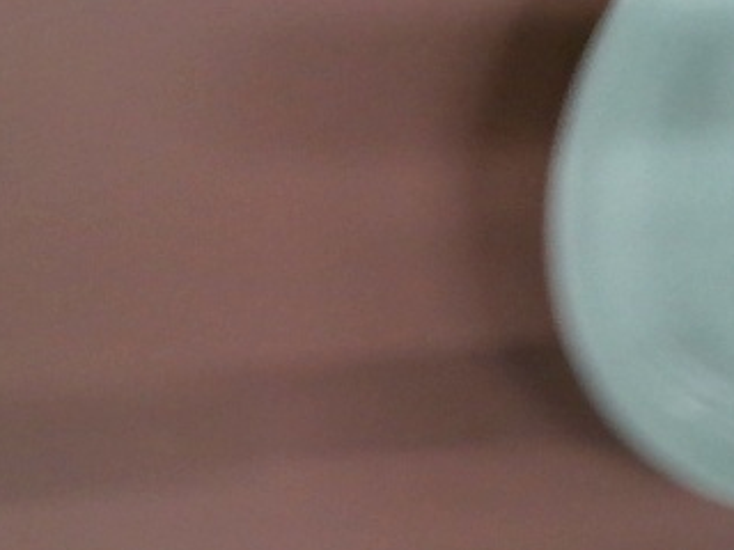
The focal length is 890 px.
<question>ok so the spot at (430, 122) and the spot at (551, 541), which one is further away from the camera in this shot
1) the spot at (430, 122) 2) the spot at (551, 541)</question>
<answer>2</answer>
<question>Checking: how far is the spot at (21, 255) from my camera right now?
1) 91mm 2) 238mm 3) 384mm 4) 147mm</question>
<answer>2</answer>
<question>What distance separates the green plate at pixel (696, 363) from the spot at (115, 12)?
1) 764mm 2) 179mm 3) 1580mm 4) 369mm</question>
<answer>2</answer>
